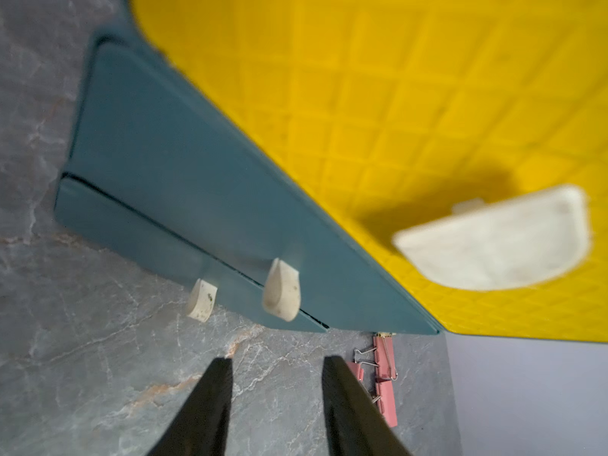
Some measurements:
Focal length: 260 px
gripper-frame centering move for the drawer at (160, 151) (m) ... 0.03 left, then 0.07 up
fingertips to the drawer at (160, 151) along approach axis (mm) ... 13
